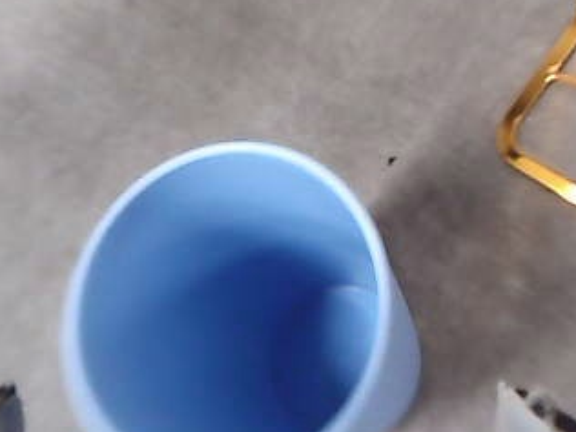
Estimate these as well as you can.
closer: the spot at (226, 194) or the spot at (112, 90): spot at (226, 194)
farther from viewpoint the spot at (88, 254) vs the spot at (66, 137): spot at (66, 137)
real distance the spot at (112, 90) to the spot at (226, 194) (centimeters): 15.1
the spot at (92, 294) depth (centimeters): 21.2
